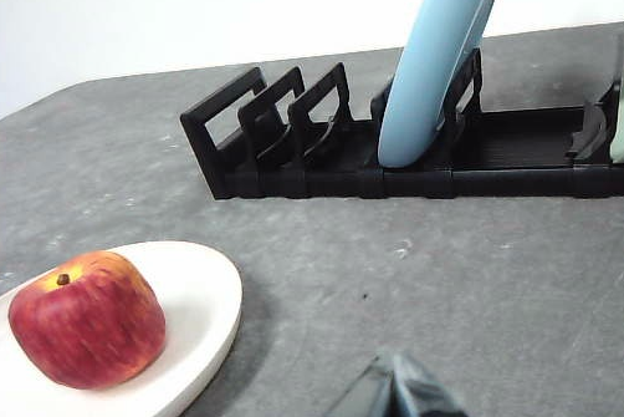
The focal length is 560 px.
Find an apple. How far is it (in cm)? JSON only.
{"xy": [87, 320], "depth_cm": 28.6}
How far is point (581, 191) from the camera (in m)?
0.387
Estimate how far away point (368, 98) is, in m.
0.634
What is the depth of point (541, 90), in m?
0.559
